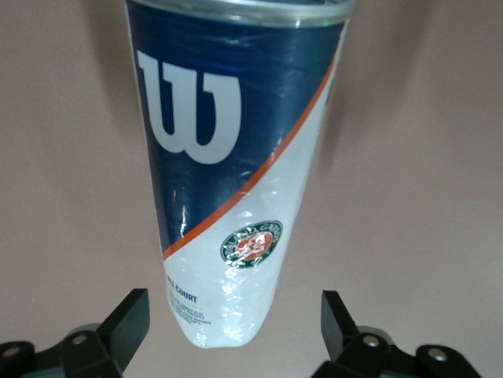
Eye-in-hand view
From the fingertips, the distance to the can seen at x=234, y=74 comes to 0.126 metres.
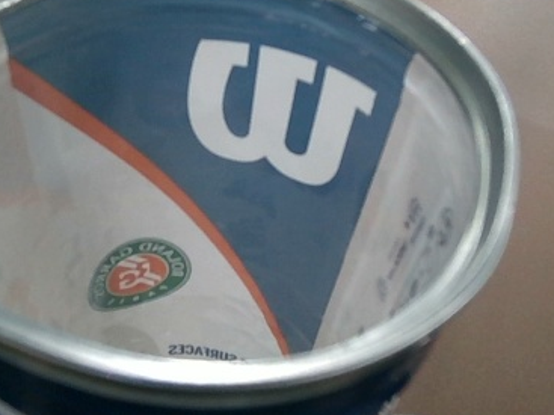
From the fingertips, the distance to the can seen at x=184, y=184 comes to 0.065 metres.
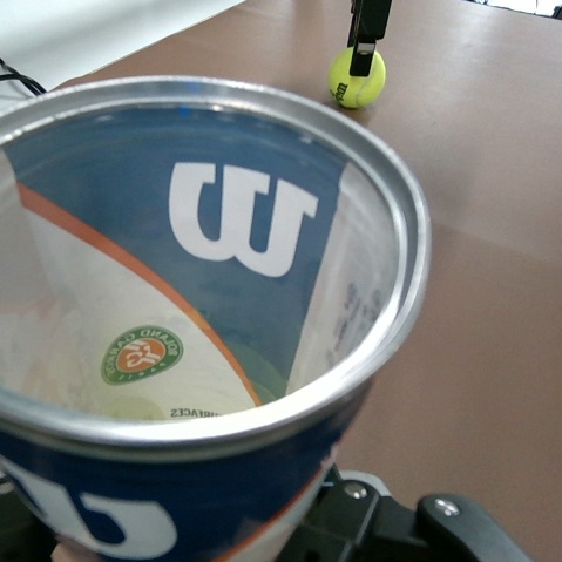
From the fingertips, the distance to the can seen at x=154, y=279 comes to 0.070 metres.
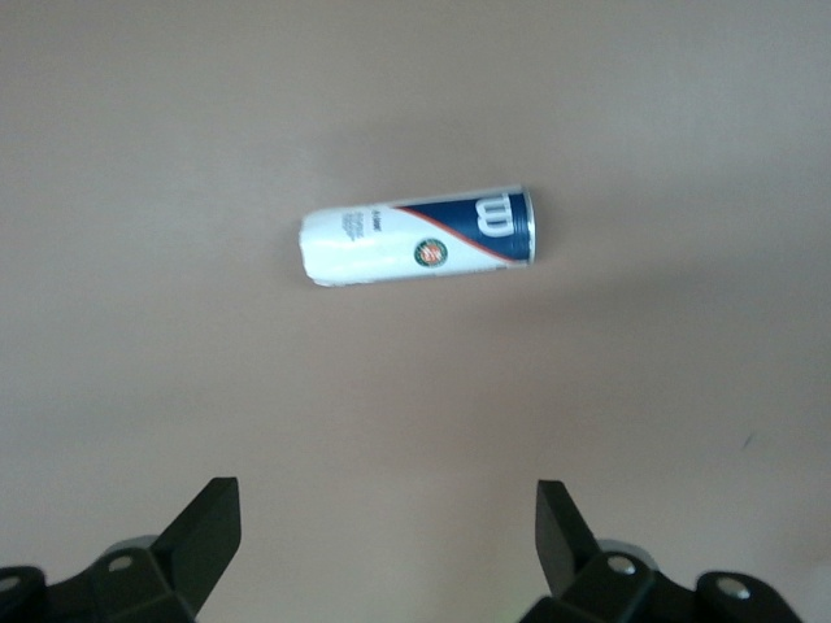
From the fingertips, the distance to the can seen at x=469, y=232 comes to 0.312 metres.
